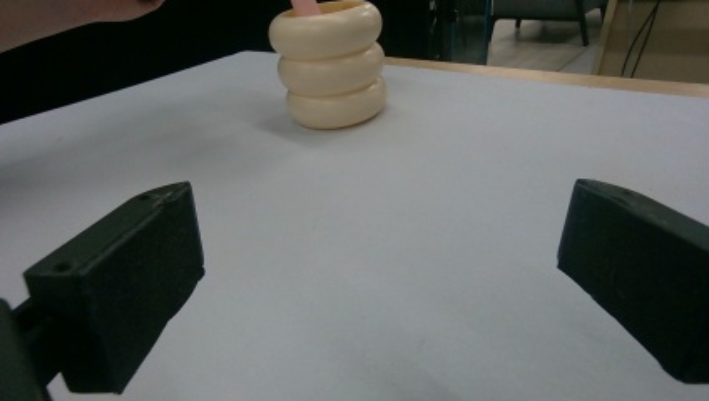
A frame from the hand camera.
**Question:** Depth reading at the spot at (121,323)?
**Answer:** Roughly 6.3 centimetres.

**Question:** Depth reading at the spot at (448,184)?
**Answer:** Roughly 24.8 centimetres.

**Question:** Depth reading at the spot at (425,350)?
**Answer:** Roughly 15.0 centimetres.

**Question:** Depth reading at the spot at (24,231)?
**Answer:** Roughly 26.6 centimetres.

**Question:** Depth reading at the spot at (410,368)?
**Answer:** Roughly 14.5 centimetres.

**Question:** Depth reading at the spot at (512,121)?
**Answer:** Roughly 31.6 centimetres.

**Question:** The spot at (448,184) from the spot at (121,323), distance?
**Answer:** Roughly 21.5 centimetres.

